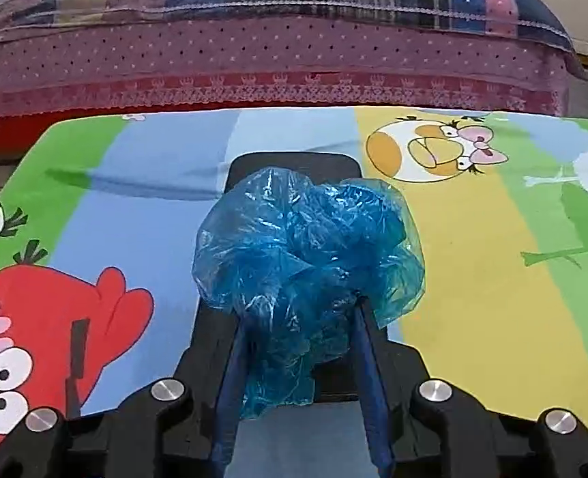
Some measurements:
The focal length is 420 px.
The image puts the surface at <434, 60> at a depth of 881mm.
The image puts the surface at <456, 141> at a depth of 286mm.
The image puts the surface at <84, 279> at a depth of 206mm.
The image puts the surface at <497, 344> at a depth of 176mm.
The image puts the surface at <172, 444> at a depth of 66mm.
